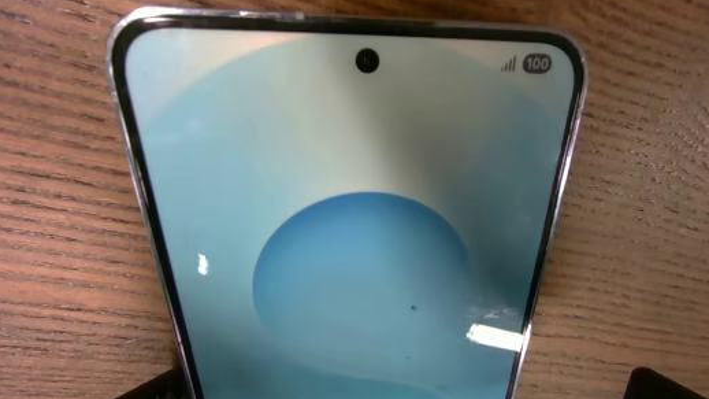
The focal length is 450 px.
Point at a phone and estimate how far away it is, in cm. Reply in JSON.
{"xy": [351, 144], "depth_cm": 7.3}
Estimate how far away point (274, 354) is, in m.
0.090
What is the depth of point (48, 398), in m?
0.093
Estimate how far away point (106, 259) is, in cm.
8.1
